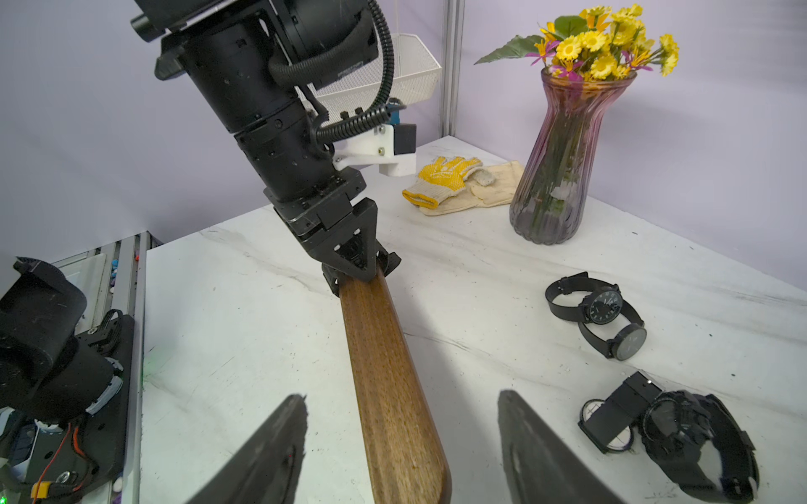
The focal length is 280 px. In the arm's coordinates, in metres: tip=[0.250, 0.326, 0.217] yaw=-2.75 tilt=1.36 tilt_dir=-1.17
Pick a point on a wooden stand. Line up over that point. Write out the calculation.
Wooden stand: pixel (410, 476)
Spot straight below the gripper: (408, 494)
Offset right in the picture ≈ 0.001 m
Offset up in the picture ≈ 0.007 m
Picture right, in the arm's axes = (cos(yaw), sin(yaw)) = (cos(-2.75), sin(-2.75)) = (-0.924, -0.382)
Picture up, in the arm's axes = (-sin(yaw), cos(yaw)) = (0.382, -0.924)
Move = offset right * picture right + offset up * picture up = 0.001 * (-0.924, -0.382) + 0.007 * (0.382, -0.924) = (0.002, -0.007) m
Goal = tip + move = (0.250, 0.326) + (0.002, -0.007) = (0.252, 0.319) m
Length of the move = sqrt(0.002^2 + (-0.007)^2) = 0.007 m
Already lined up (within 0.02 m)? 0.007 < 0.02, so yes
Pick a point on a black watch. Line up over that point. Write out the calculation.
Black watch: pixel (620, 349)
Spot straight below the gripper: (408, 494)
Offset right in the picture ≈ 0.217 m
Offset up in the picture ≈ 0.124 m
Picture right, in the arm's axes = (cos(yaw), sin(yaw)) = (cos(-2.75), sin(-2.75)) = (-0.924, -0.382)
Picture up, in the arm's axes = (-sin(yaw), cos(yaw)) = (0.382, -0.924)
Move = offset right * picture right + offset up * picture up = 0.217 * (-0.924, -0.382) + 0.124 * (0.382, -0.924) = (-0.153, -0.197) m
Goal = tip + move = (0.250, 0.326) + (-0.153, -0.197) = (0.097, 0.129) m
Length of the move = sqrt((-0.153)^2 + (-0.197)^2) = 0.249 m
Already lined up (within 0.02 m)? 0.249 >= 0.02, so no
